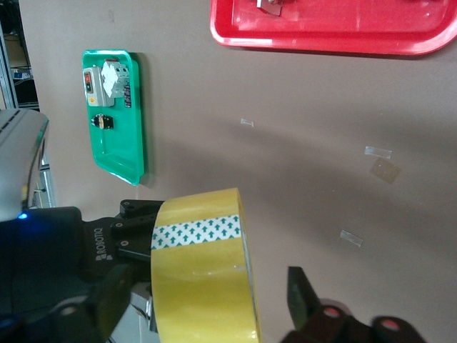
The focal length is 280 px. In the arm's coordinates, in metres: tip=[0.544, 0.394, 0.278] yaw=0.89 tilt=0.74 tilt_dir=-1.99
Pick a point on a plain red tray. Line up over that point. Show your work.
Plain red tray: at (365, 26)
Spot straight below the gripper: (214, 271)
Error right in the picture ≈ -0.012 m (measured in the arm's xy plane; from this camera angle, the point appears right of the landing spot)
Error up in the picture ≈ 0.173 m
Picture right, in the arm's axes = (cos(yaw), sin(yaw)) = (cos(0.89), sin(0.89)) = (0.629, 0.777)
Picture up, in the arm's axes = (-sin(yaw), cos(yaw)) = (-0.777, 0.629)
Move = error right · picture right + error up · picture up = -0.012 · (0.629, 0.777) + 0.173 · (-0.777, 0.629) = (-0.142, 0.099) m
New position = tip + move = (0.544, 0.394) + (-0.142, 0.099) = (0.402, 0.493) m
Distance to move = √((-0.142)² + 0.099²) = 0.173 m
Lined up already (within 0.02 m)? 0.173 ≥ 0.02, so no
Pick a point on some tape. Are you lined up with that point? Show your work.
Tape: at (203, 294)
Spot straight below the gripper: (214, 271)
Error right in the picture ≈ -0.001 m
Error up in the picture ≈ -0.013 m
Picture right, in the arm's axes = (cos(yaw), sin(yaw)) = (cos(0.89), sin(0.89)) = (0.629, 0.777)
Picture up, in the arm's axes = (-sin(yaw), cos(yaw)) = (-0.777, 0.629)
Move = error right · picture right + error up · picture up = -0.001 · (0.629, 0.777) + (-0.013) · (-0.777, 0.629) = (0.009, -0.009) m
New position = tip + move = (0.544, 0.394) + (0.009, -0.009) = (0.553, 0.385) m
Distance to move = √(0.009² + (-0.009)²) = 0.013 m
Lined up (within 0.02 m)? 0.013 < 0.02, so yes
